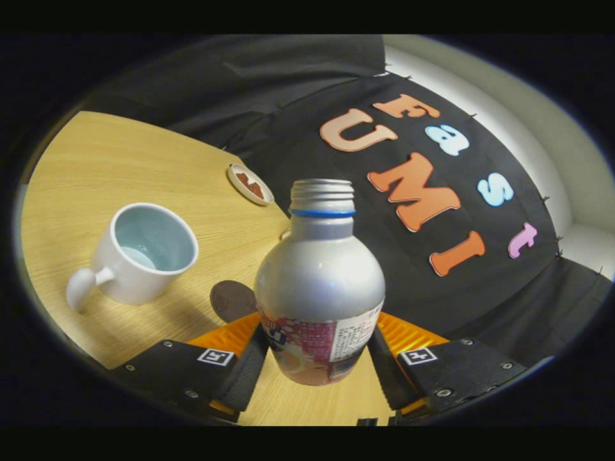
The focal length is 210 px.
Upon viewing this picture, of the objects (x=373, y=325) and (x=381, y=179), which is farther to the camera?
(x=381, y=179)

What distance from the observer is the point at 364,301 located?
0.288 ft

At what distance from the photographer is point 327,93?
2.943 ft

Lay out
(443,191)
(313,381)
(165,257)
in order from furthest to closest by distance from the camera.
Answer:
(443,191) > (165,257) > (313,381)

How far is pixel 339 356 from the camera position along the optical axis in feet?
0.316

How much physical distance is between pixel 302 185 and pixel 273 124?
3.549 ft

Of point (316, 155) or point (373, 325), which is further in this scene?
point (316, 155)

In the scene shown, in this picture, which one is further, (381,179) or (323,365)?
(381,179)

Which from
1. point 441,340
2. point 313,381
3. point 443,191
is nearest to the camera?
point 441,340

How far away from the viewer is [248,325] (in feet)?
0.383

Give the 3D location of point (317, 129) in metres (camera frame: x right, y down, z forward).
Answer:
(0.047, -0.588, 0.930)

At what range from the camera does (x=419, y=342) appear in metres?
0.083

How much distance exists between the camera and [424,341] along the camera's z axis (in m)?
0.083

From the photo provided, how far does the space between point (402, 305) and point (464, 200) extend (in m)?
0.584

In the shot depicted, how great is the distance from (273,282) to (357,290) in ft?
0.127

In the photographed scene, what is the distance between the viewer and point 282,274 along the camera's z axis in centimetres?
9.2

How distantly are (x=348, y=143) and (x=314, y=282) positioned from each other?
0.939 m

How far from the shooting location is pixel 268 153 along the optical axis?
98.8cm

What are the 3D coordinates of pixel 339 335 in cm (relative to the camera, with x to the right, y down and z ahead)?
(1.5, 5.9, 8.8)

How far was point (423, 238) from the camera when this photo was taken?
0.738 m

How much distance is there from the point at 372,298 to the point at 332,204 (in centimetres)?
5.5

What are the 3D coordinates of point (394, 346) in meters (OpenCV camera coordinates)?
(0.046, 0.070, 0.085)

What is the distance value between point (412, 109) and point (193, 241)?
3.817ft
